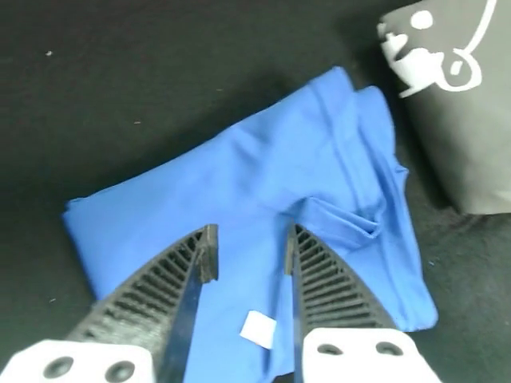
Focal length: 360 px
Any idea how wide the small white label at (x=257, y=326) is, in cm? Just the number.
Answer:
2.0
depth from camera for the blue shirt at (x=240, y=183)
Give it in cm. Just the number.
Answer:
24.2
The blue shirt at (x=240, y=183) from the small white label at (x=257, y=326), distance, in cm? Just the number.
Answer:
9.3
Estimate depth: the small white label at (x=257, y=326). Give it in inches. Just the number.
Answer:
9.0
